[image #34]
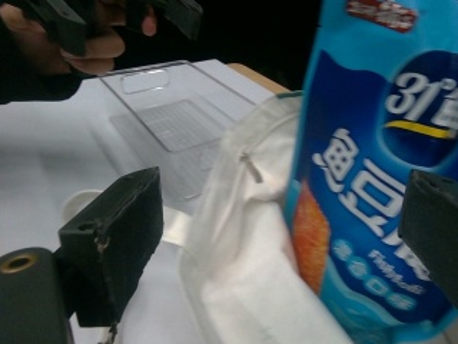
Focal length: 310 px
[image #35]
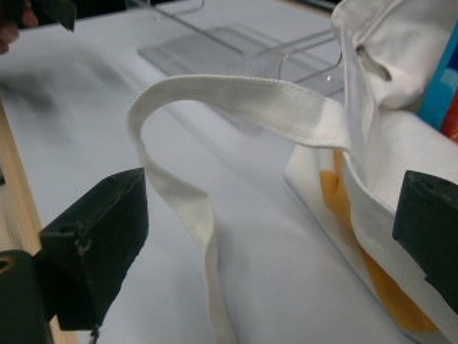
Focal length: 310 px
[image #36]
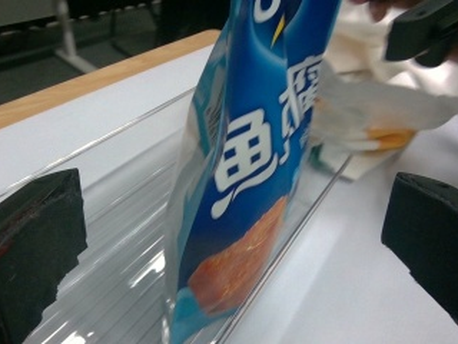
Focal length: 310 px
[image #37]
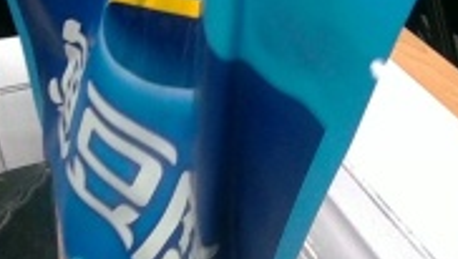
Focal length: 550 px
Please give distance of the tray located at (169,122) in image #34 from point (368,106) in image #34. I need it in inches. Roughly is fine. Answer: 16
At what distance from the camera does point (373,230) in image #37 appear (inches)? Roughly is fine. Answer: 13
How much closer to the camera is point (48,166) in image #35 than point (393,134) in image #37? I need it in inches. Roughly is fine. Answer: 5
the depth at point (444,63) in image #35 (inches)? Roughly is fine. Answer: 7
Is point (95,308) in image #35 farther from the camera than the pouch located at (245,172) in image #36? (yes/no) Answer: no
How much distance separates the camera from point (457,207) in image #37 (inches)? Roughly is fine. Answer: 14
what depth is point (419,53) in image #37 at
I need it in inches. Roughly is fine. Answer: 21
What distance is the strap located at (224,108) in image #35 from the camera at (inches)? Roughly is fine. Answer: 6
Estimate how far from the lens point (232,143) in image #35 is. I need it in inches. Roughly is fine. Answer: 11
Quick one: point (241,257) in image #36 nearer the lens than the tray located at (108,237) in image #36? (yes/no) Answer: yes
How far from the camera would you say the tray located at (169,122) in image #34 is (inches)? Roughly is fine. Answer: 21
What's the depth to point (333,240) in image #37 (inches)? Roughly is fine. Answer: 13
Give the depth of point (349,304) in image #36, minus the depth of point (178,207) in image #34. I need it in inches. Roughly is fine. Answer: -5
